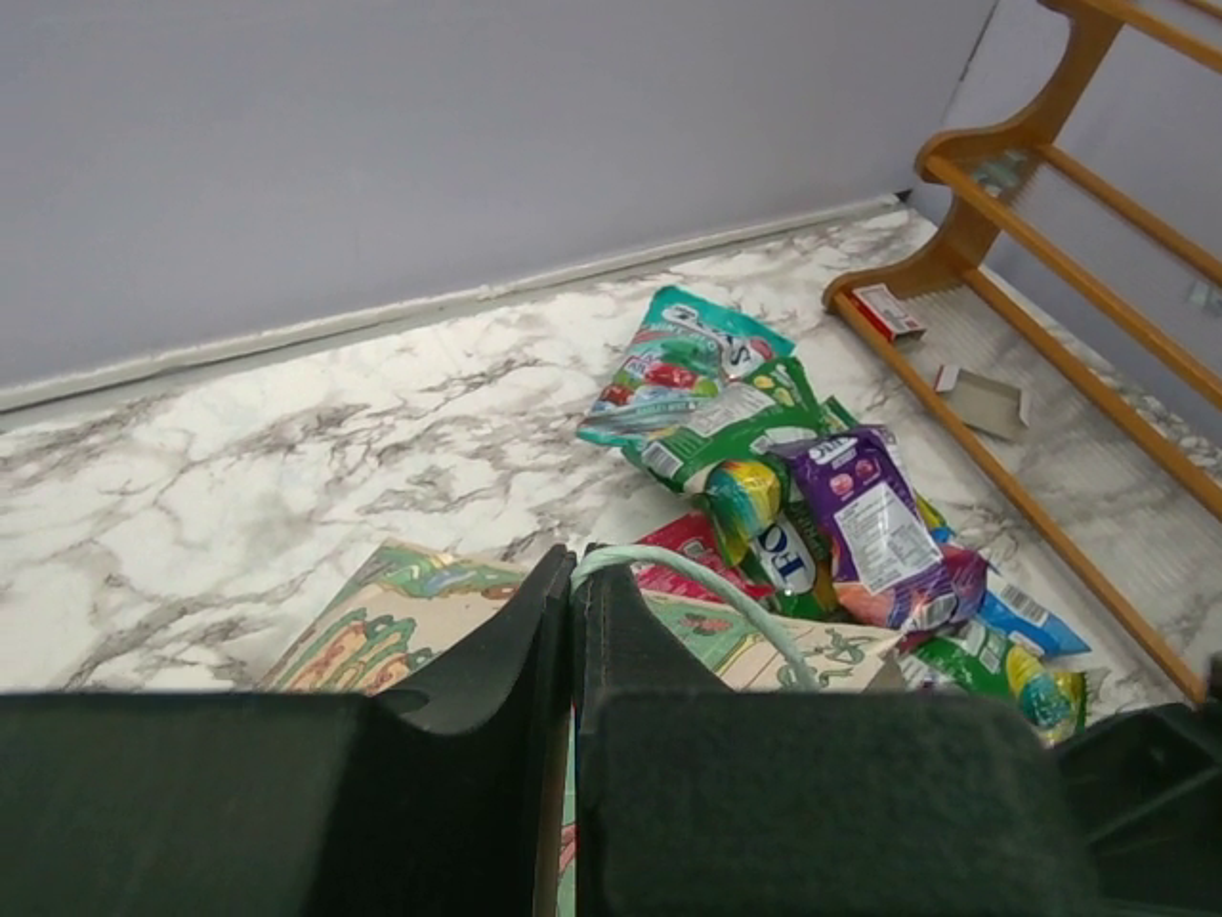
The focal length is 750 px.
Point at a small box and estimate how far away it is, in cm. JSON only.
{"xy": [990, 405], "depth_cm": 64.3}
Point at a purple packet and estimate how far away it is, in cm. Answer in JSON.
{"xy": [902, 581], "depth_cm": 43.5}
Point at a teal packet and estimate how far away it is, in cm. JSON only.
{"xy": [694, 344], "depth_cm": 58.0}
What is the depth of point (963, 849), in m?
0.029
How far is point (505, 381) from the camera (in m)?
0.606
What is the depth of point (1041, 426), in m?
0.652
